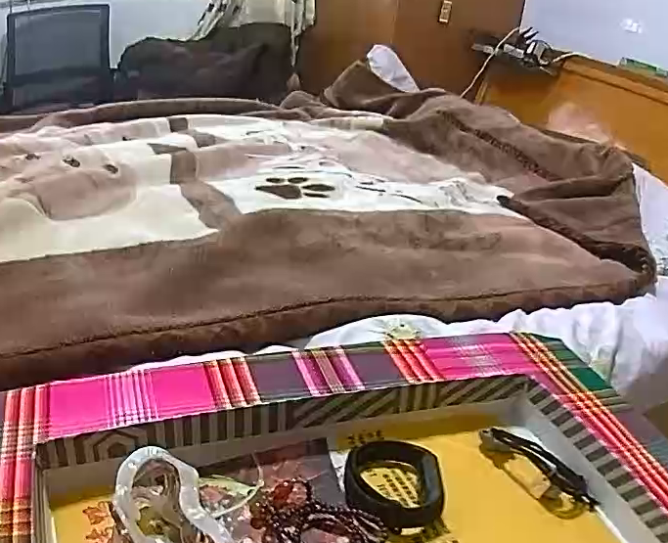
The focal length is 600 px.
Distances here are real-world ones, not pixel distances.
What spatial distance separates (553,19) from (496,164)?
3.178 feet

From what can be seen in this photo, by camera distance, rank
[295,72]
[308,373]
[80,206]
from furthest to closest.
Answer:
[295,72]
[80,206]
[308,373]

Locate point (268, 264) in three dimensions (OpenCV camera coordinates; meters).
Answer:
(-0.080, -0.010, 0.745)

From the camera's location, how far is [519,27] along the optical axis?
2.139 meters

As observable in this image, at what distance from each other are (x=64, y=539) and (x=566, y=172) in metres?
1.344

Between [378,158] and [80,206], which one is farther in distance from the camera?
[378,158]

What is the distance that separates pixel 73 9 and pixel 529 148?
73.71 inches

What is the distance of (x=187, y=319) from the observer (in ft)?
1.861

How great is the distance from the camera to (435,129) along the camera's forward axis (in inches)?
65.00

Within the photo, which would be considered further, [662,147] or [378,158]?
[662,147]

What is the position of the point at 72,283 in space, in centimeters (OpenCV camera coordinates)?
(-28.1, -0.1, 61.5)

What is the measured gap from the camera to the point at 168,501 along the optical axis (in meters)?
0.263

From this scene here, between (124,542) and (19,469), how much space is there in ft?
0.364

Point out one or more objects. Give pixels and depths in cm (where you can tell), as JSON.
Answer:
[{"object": "dark clip", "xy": [545, 462], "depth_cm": 33.8}, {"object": "bed", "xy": [140, 222], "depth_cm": 80.1}, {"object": "yellow-floored tray", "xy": [609, 457], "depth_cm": 33.5}, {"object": "black band", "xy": [396, 483]}]

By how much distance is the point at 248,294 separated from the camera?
63.9 cm

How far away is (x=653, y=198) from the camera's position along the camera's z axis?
126.3 centimetres

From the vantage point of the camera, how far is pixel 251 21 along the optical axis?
2.527m

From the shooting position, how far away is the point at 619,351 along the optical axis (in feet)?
2.346
